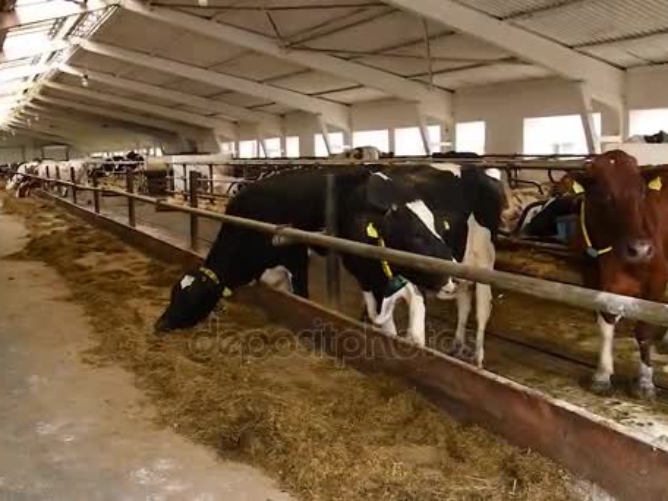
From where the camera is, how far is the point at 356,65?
50.7 ft

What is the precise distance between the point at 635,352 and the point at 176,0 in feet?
39.9

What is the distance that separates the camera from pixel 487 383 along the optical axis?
9.17ft

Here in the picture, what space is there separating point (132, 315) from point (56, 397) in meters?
1.65

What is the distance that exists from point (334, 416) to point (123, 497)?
3.21ft

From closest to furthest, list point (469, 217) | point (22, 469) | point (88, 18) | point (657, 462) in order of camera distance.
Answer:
point (657, 462)
point (22, 469)
point (469, 217)
point (88, 18)

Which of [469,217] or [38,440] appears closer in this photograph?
[38,440]

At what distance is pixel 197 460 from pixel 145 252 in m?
5.72

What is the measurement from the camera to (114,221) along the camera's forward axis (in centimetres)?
1009

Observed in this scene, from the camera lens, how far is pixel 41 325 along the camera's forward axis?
4918mm

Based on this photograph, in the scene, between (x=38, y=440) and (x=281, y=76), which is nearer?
(x=38, y=440)

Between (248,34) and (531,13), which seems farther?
(248,34)

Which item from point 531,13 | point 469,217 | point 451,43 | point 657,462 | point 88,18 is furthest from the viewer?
point 88,18

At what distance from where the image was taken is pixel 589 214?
3791mm

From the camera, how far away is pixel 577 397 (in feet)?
11.9

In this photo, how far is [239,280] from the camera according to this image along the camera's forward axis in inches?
187

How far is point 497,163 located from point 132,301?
121 inches

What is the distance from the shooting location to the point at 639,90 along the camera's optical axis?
12008 millimetres

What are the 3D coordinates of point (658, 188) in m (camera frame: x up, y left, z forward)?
(0.33, -1.74, 3.68)

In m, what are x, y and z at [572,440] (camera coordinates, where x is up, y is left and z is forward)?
(-0.67, -0.84, 2.42)

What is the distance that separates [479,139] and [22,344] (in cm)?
1408

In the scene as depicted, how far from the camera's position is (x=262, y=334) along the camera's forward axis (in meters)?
4.40

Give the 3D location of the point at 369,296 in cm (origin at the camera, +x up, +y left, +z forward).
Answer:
(-28, -22, 421)
